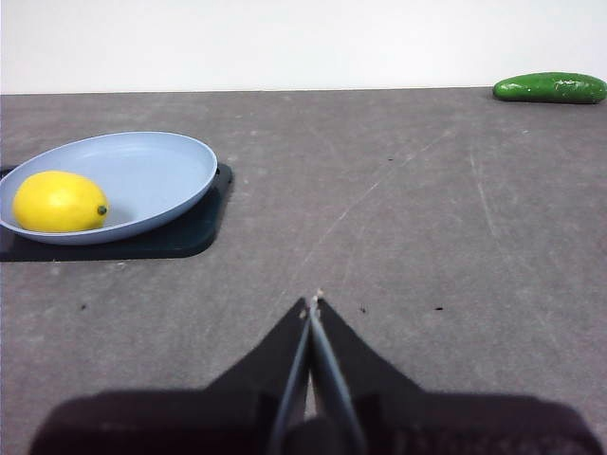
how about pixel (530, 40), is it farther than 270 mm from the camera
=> yes
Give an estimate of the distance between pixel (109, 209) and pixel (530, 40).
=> My estimate is 669 mm.
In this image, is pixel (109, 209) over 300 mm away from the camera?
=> yes
